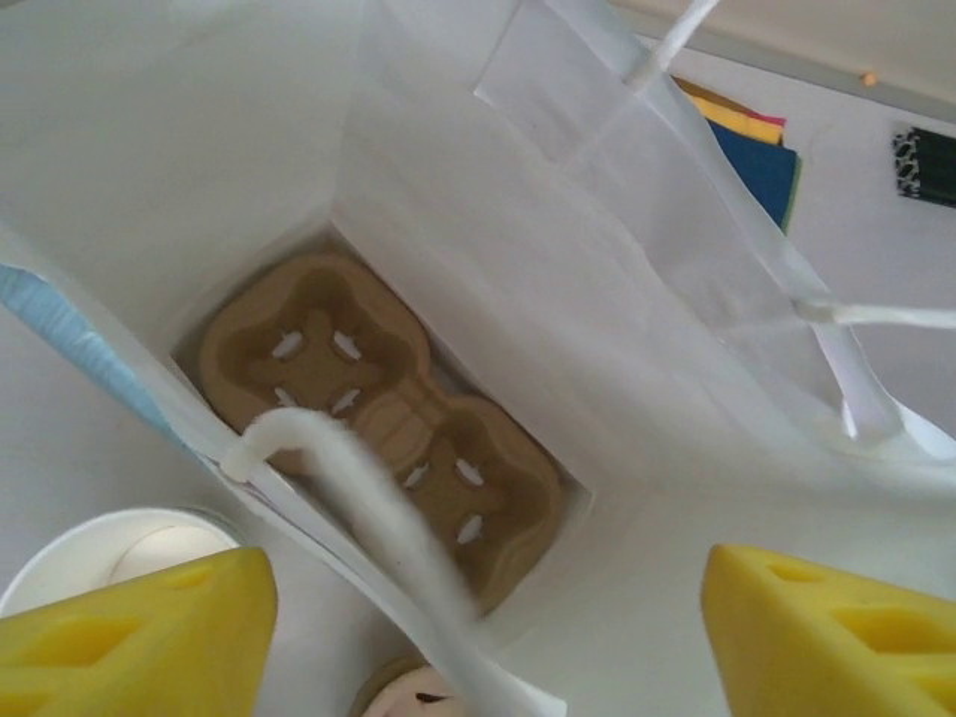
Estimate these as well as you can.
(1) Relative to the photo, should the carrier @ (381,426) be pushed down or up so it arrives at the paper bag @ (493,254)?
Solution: Up.
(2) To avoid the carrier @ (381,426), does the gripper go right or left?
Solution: Right.
